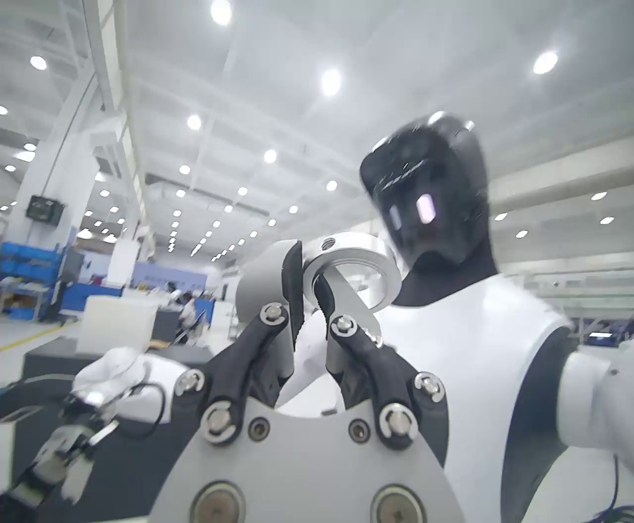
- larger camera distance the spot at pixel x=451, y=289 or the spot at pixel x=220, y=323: spot at pixel x=220, y=323
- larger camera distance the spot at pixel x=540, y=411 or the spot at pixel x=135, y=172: spot at pixel x=135, y=172
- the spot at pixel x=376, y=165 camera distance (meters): 0.37
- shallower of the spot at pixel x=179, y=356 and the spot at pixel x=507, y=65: spot at pixel x=179, y=356
